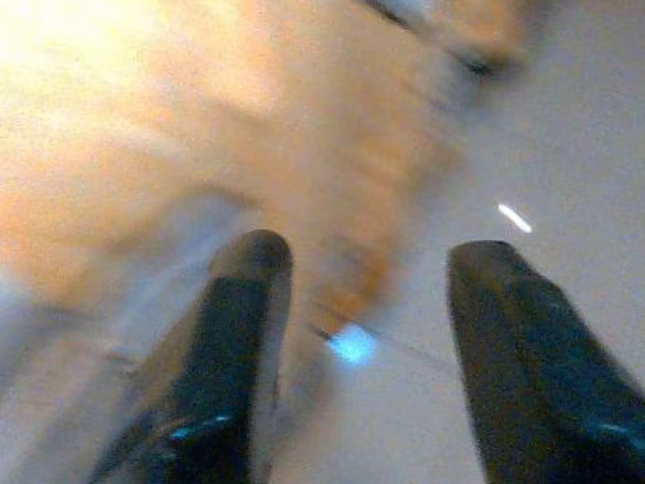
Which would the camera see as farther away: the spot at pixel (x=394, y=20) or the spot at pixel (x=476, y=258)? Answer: the spot at pixel (x=394, y=20)
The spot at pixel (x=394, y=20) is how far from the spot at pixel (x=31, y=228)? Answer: 301 millimetres
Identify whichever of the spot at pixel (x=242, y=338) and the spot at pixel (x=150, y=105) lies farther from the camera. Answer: the spot at pixel (x=150, y=105)
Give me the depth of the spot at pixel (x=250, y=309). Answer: 72 millimetres
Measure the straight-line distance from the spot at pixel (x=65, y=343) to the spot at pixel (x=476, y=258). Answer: 196 millimetres
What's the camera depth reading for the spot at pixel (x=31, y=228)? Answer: 205 millimetres
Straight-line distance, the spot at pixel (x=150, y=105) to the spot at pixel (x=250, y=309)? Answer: 186 millimetres
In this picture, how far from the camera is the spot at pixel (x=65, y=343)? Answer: 231 millimetres
